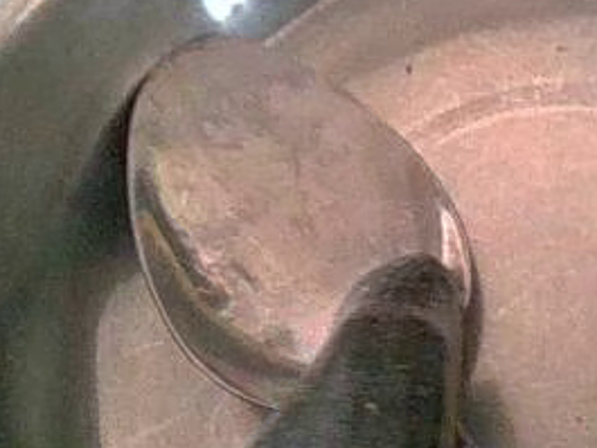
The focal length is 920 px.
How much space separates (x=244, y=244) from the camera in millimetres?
126

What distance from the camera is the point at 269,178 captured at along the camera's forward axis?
13.1cm

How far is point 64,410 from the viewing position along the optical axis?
0.418 feet

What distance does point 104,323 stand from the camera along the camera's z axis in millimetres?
134

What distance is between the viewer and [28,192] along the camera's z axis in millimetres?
129

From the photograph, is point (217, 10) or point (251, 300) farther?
point (217, 10)

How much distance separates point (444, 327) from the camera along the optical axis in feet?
0.284

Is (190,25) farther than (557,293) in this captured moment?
Yes

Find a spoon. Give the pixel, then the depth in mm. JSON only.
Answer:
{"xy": [282, 224], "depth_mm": 127}

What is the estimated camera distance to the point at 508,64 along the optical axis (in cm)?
14.0

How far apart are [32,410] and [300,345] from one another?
0.036 metres

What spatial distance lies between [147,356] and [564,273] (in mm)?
59

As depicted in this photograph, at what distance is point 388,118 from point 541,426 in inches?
2.17

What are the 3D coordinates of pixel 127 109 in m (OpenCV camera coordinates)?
(-0.025, -0.017, 0.140)

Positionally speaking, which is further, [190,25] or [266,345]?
[190,25]

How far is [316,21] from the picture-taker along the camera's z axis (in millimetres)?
152

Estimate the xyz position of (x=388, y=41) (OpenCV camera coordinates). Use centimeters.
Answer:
(1.5, -3.0, 14.7)

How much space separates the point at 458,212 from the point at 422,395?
6.1 centimetres
